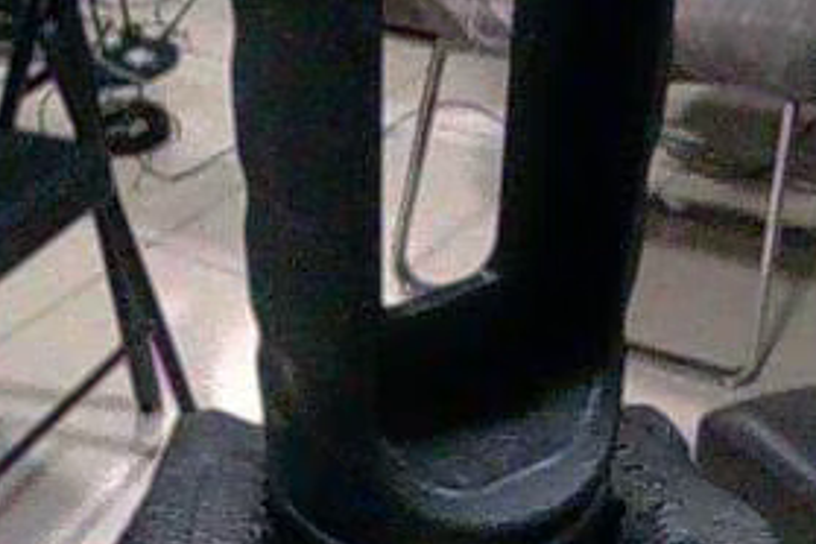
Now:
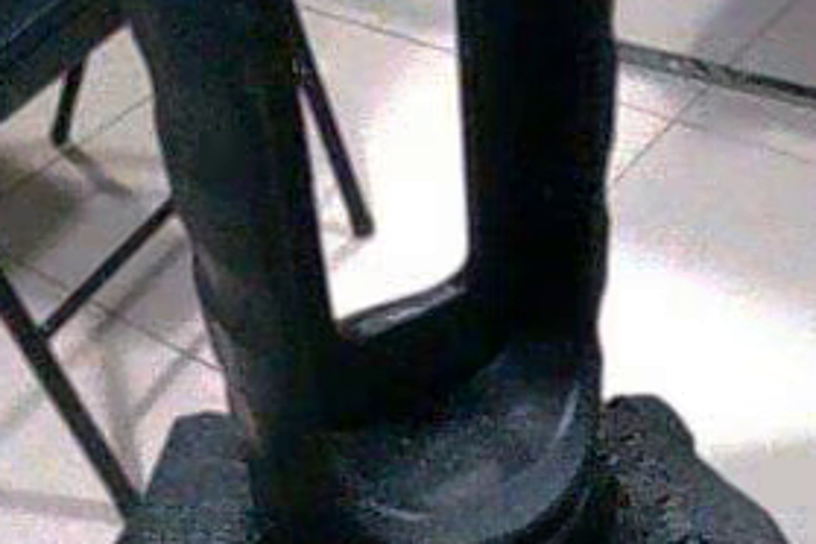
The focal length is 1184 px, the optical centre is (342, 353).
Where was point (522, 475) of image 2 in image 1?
moved
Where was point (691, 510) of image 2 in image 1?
on the gripper
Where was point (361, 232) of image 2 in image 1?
hidden
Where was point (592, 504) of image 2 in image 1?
on the gripper
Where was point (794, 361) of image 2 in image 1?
out of view
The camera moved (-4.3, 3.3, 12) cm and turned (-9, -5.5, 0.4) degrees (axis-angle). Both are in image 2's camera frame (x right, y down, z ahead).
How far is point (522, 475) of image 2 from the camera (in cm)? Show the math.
Same point in image 1: it moved, so can't triangulate
Estimated depth ≈ 7.5 cm
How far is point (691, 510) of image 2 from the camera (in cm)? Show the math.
Same point in image 1: it moves with the camera, so can't triangulate
Estimated depth ≈ 7.8 cm
